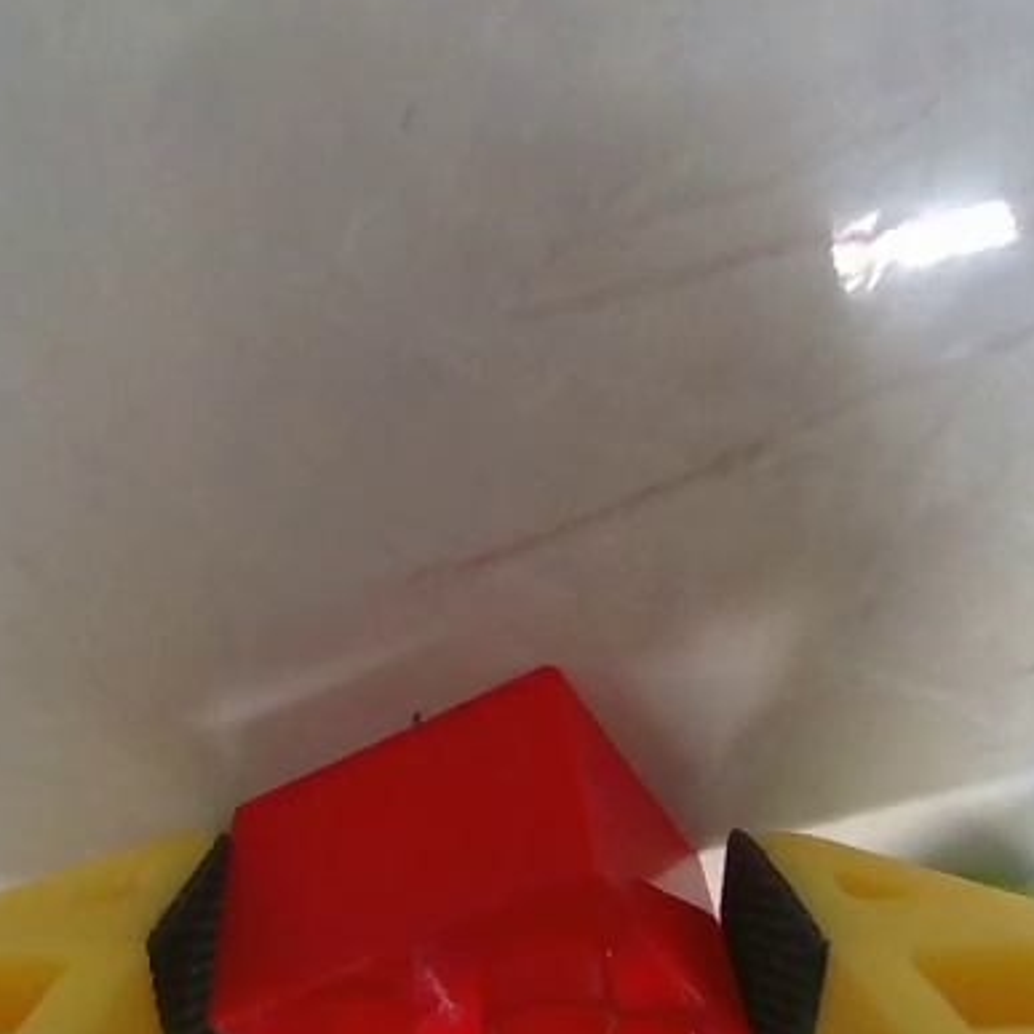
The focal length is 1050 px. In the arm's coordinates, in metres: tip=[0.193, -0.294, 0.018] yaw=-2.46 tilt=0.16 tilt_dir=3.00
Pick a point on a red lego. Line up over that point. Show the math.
Red lego: pixel (471, 939)
Where the gripper would land: (485, 886)
Gap right in the picture: about -0.002 m
Gap up in the picture: about 0.016 m (as if seen from straight overhead; perspective puts the point's pixel below the landing spot)
Picture right, in the arm's axes = (cos(yaw), sin(yaw)) = (cos(-2.46), sin(-2.46)) = (-0.777, -0.630)
Picture up, in the arm's axes = (-sin(yaw), cos(yaw)) = (0.630, -0.777)
Move = gap right * picture right + gap up * picture up = -0.002 * (-0.777, -0.630) + 0.016 * (0.630, -0.777) = (0.012, -0.011) m
Goal = tip + move = (0.193, -0.294) + (0.012, -0.011) = (0.205, -0.305) m
Distance to move = sqrt(0.012^2 + (-0.011)^2) = 0.016 m
Lined up before the move (within 0.02 m)? 0.016 < 0.02, so yes
